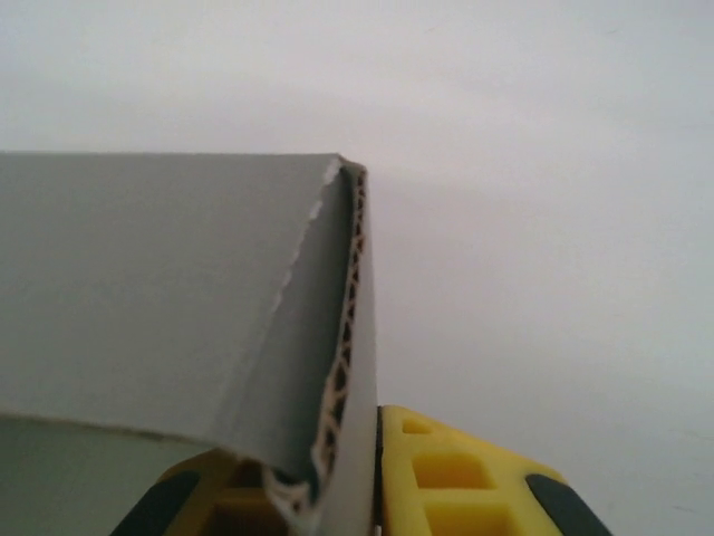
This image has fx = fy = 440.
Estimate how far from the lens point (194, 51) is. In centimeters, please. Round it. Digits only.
30
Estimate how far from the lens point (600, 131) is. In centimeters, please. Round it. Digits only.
28
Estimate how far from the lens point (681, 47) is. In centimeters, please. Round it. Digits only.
32
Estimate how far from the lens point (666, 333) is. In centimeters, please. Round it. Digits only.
22
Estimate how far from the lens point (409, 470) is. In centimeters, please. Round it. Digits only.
7
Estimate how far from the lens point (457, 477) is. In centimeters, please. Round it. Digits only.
7
